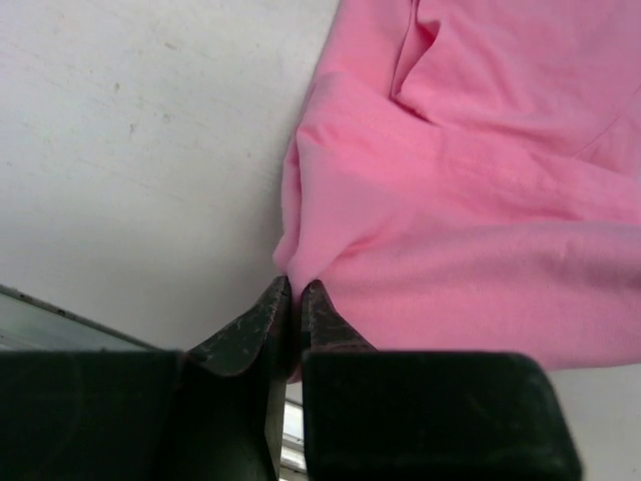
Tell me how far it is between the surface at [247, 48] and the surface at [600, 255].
About 23.0 centimetres
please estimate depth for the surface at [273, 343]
About 9.0 centimetres
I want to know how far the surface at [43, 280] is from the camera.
About 23.5 centimetres
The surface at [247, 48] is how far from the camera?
About 24.5 centimetres
